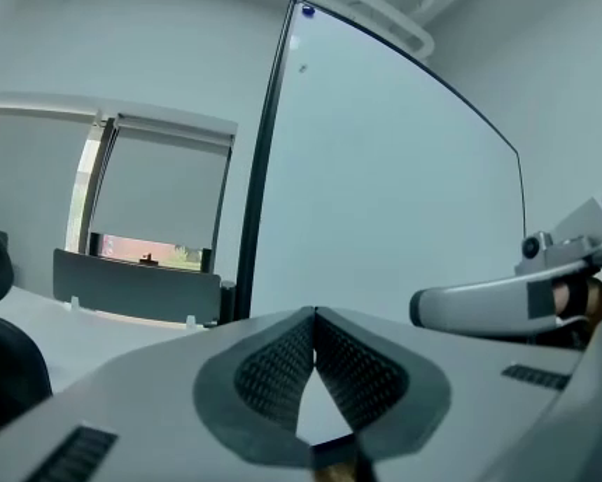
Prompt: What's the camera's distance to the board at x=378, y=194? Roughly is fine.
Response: 0.34 m

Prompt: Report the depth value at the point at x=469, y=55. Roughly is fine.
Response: 0.95 m

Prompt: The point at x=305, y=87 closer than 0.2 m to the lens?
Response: no

